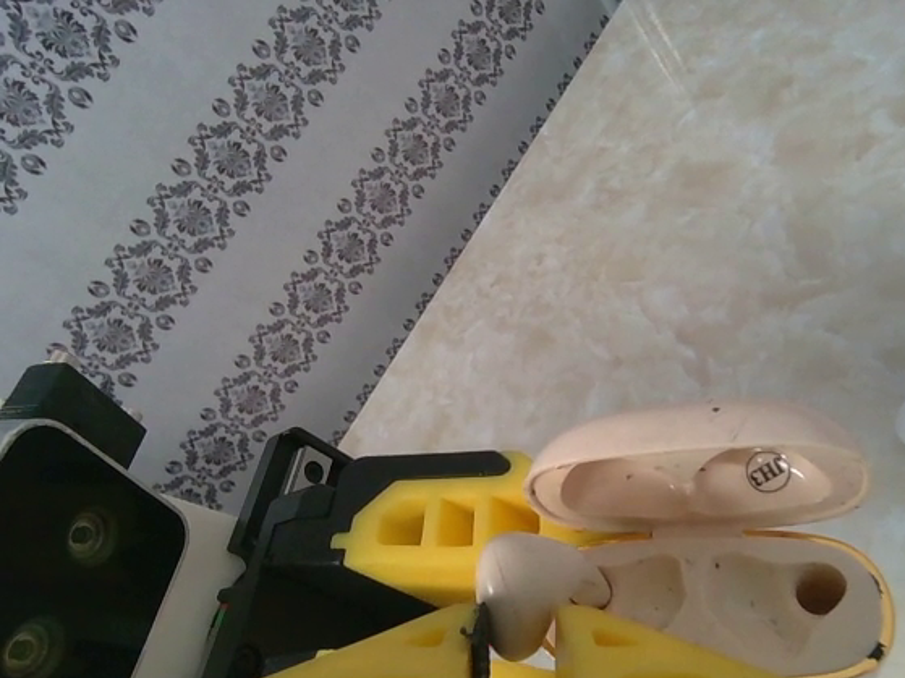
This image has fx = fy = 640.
Query: If a cloth is pulled across the picture starting from the right edge, which gets covered first: the empty socket or the earbud located at 522,591?
Result: The empty socket.
Query: When the wrist drifts left in the image from above the earbud located at 522,591, is it going toward or away from the empty socket?
Result: Away from.
